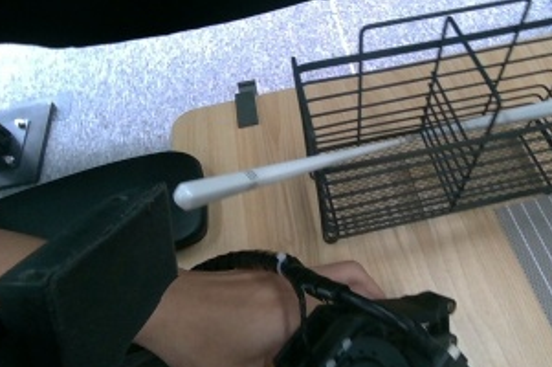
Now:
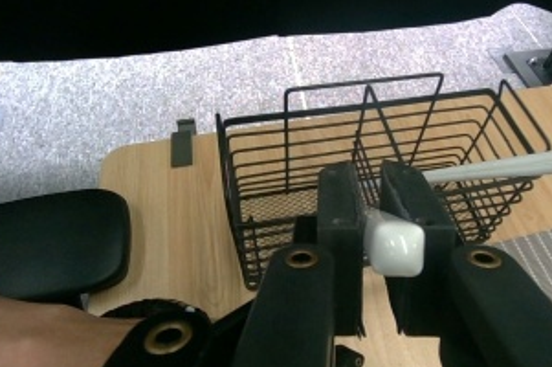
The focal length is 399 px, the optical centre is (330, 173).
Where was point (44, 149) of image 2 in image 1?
[109, 129]
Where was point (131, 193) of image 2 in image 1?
[202, 154]
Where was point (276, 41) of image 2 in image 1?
[318, 5]
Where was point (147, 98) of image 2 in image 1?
[198, 73]
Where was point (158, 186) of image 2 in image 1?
[228, 146]
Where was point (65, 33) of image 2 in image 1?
[117, 15]
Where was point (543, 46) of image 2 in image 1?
out of view
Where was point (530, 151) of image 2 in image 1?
out of view
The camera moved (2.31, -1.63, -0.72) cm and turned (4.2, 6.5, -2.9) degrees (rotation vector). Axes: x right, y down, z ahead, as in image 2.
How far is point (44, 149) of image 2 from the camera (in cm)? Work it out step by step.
In image 1: (109, 129)
Lens distortion: small
With the camera's turn undone = (109, 129) rotated by (-4.2, -6.5, 2.9) degrees = (49, 143)
Shift in y = 143 - 149 = -6 px, too small to triangulate
Estimated depth ≈ 117.8 cm
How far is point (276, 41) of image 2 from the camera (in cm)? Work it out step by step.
In image 1: (318, 5)
Lens distortion: small
With the camera's turn undone = (318, 5) rotated by (-4.2, -6.5, 2.9) degrees = (281, 36)
Shift in x = 281 - 276 = 5 px, too small to triangulate
Estimated depth ≈ 152.8 cm
